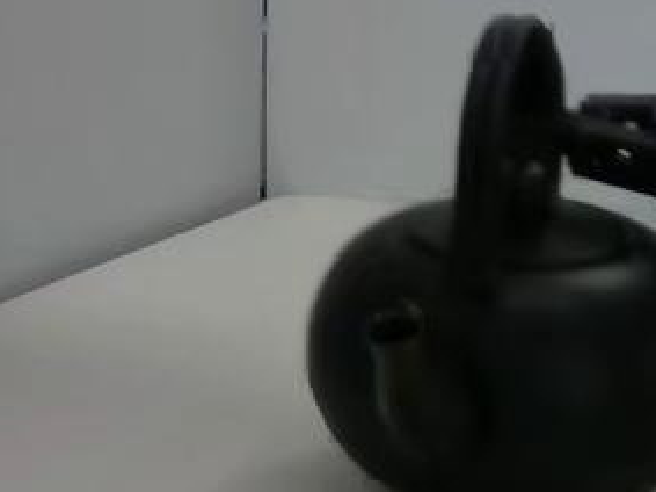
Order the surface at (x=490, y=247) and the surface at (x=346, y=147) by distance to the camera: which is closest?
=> Measured from the camera, the closer of the surface at (x=490, y=247) and the surface at (x=346, y=147) is the surface at (x=490, y=247).
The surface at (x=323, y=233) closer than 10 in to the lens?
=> Nope.
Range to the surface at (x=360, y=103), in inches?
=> In this image, the depth of the surface at (x=360, y=103) is roughly 38 in.
